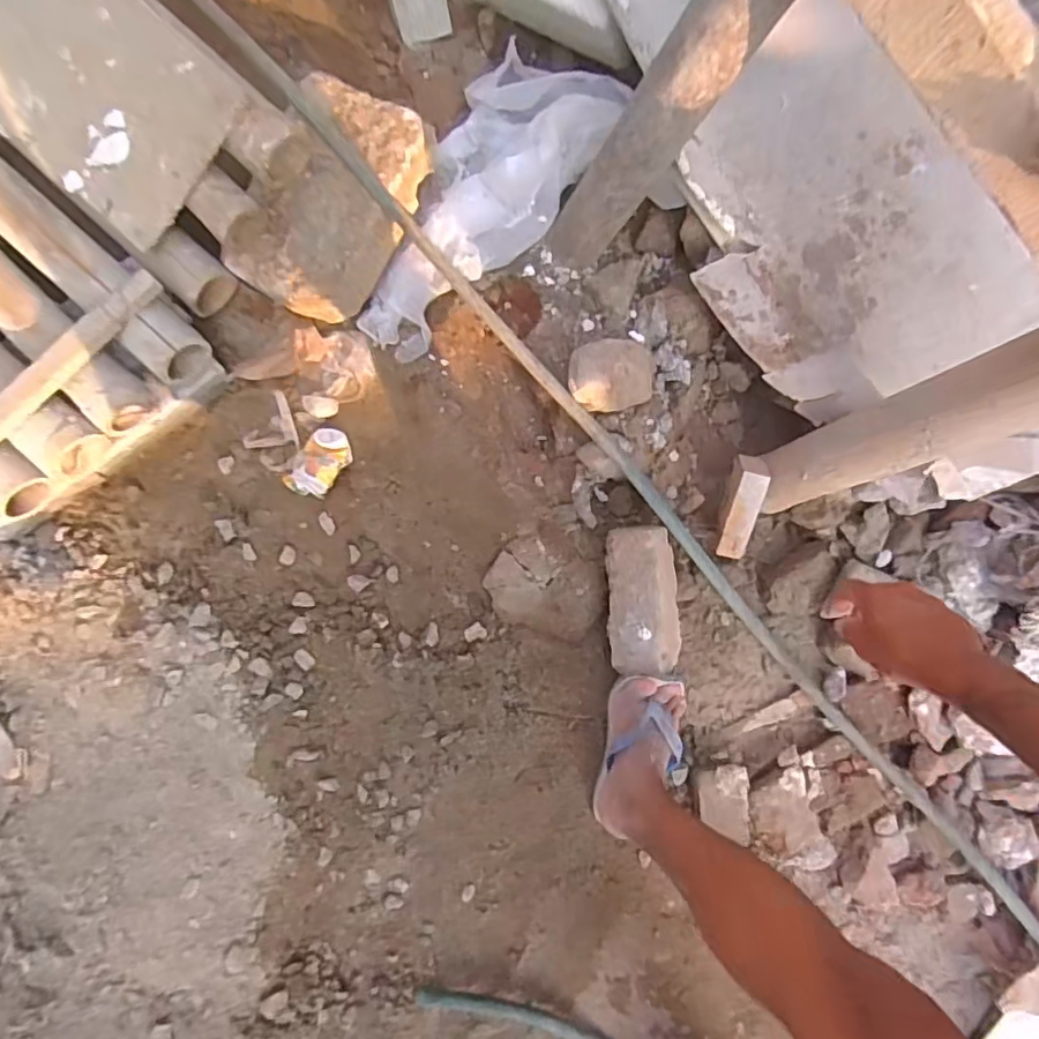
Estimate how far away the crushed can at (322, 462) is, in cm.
91.5
